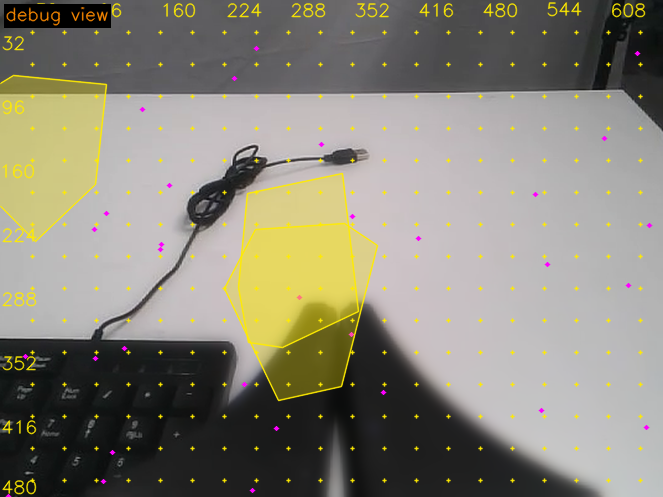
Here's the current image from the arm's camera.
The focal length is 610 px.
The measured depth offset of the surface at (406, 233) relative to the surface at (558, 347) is 89 mm.
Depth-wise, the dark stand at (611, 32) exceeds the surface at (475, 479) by 1018 mm.
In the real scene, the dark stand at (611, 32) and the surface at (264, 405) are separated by 1192 mm, point to point.
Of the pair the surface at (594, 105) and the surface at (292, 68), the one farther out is the surface at (292, 68).
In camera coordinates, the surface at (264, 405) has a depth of 78 mm.
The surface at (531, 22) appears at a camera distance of 1090 mm.
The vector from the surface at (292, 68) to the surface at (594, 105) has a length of 607 mm.
